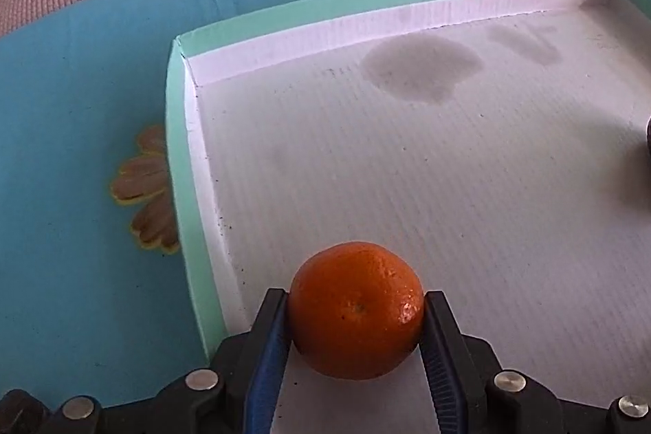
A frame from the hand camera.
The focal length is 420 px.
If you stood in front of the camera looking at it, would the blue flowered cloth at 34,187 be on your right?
yes
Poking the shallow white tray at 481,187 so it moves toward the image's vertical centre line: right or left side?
right
